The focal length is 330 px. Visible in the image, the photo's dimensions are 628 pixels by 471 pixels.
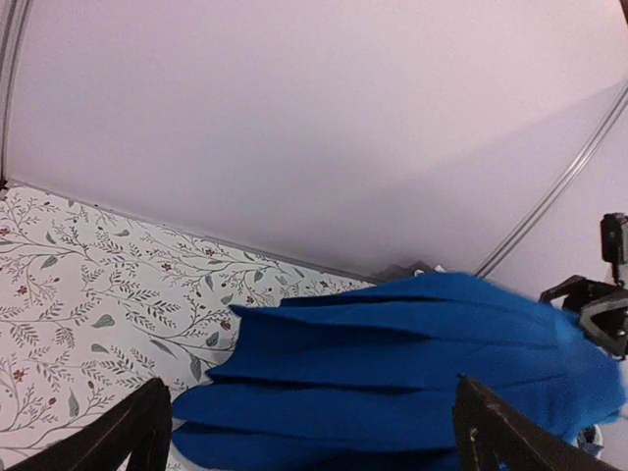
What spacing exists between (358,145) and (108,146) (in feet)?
1.348

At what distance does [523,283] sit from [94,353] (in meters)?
0.993

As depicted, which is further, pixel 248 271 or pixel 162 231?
pixel 248 271

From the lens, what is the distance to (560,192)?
30.20 inches

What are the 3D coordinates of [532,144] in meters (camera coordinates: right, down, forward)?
(0.521, -0.204, 0.654)

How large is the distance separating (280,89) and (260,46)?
0.239ft

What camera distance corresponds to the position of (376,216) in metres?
0.674

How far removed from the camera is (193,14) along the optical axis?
358mm

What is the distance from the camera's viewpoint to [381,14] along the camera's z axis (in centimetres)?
41.6

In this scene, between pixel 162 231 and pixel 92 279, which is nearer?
pixel 92 279

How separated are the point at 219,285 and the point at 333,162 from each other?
10.97 inches

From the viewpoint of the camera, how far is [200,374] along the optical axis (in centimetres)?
37.8

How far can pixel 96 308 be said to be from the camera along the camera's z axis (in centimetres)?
35.7

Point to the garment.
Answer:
(392,363)

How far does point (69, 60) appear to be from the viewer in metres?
0.338

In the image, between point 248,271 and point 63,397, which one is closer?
point 63,397

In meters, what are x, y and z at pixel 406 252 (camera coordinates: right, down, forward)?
(0.228, 0.051, 0.776)

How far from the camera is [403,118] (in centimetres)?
54.2
